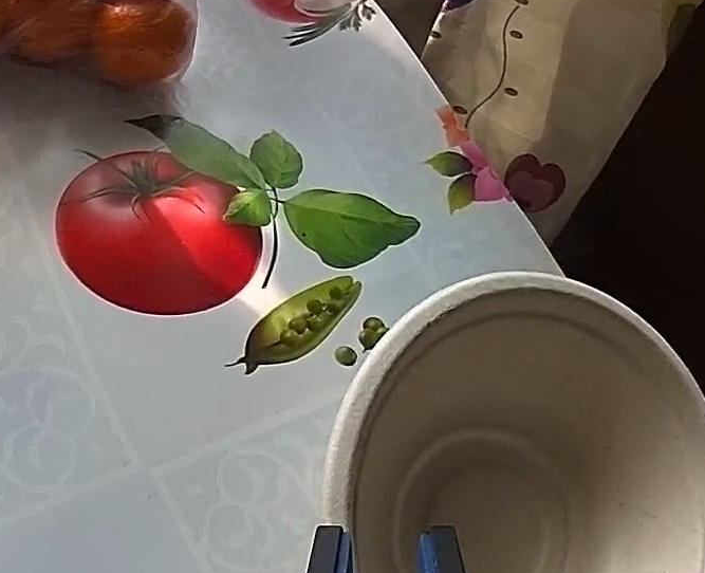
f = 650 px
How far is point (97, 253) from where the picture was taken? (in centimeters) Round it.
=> 19 cm.
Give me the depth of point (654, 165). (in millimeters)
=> 812 mm.
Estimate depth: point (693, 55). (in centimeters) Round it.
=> 73 cm.
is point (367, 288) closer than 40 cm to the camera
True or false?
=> True.
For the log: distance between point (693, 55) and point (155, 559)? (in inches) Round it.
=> 34 in.
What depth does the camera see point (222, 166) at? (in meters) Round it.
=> 0.23 m.
